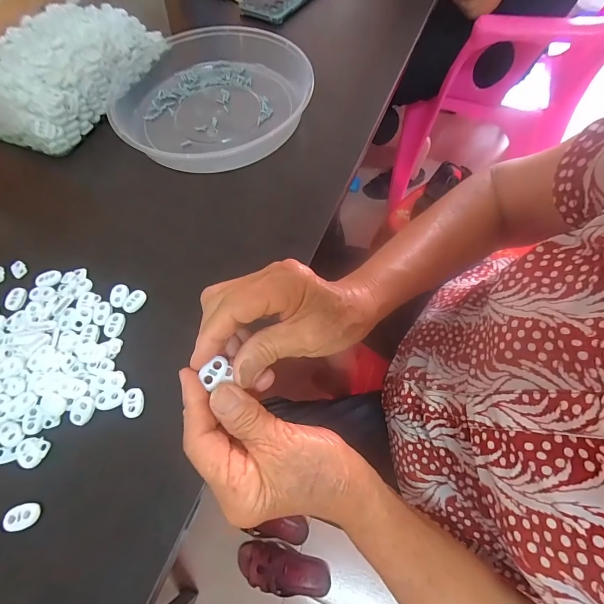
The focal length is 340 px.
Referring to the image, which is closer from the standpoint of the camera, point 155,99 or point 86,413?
point 86,413

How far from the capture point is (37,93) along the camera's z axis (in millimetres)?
380

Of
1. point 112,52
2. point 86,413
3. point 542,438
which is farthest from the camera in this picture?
point 112,52

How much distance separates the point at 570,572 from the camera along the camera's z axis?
176 mm

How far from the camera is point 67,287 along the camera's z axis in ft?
1.039

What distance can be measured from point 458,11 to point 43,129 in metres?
0.864

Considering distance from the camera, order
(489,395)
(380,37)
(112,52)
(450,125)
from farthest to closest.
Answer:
(450,125), (380,37), (112,52), (489,395)

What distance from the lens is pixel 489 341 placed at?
0.253 m

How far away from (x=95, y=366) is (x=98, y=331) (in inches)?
1.29

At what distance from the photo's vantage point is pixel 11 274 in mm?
334

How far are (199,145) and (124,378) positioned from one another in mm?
282

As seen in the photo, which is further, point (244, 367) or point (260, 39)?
point (260, 39)

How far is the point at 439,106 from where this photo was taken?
92.7 cm

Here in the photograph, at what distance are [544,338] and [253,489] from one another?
0.630 feet

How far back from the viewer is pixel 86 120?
0.415m

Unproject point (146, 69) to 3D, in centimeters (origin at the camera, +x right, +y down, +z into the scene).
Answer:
(-21.7, -32.5, 47.3)

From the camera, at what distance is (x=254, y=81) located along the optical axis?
1.467 ft

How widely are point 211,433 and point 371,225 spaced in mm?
1185

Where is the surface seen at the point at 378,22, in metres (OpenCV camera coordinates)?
(0.125, -0.453, 0.550)

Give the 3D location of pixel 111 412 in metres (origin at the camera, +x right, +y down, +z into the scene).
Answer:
(-0.150, 0.087, 0.267)

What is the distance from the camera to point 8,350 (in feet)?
0.950

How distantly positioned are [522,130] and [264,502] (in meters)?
1.316

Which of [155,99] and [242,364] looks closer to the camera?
[242,364]
